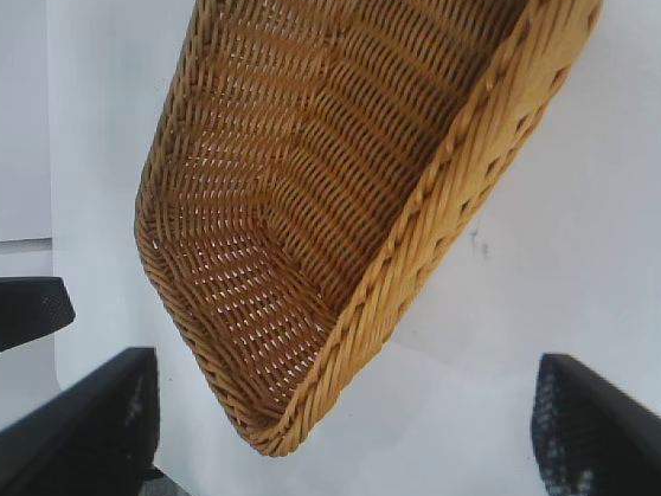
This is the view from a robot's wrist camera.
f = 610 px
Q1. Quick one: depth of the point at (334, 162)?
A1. Around 35.8 centimeters

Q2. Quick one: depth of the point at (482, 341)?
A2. Around 29.7 centimeters

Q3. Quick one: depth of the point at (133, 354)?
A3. Around 11.3 centimeters

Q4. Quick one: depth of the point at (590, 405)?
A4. Around 9.8 centimeters

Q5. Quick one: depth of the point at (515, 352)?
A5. Around 28.5 centimeters

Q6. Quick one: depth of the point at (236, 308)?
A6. Around 35.7 centimeters

